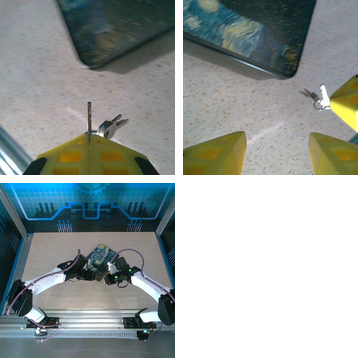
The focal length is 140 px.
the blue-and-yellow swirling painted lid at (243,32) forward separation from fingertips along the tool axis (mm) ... 66
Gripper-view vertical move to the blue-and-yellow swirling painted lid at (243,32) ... up
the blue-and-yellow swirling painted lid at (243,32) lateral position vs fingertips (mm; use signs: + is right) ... -31
